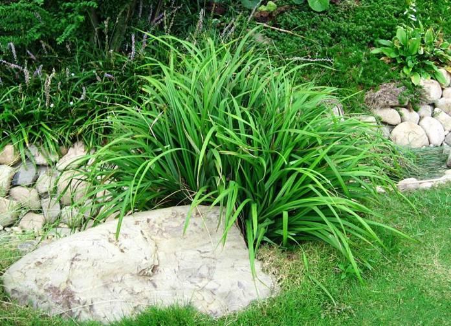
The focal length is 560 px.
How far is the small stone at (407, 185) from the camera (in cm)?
485.5
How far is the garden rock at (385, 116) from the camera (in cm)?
601.6
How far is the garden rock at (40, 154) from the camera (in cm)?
531.2
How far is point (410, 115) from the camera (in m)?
6.133
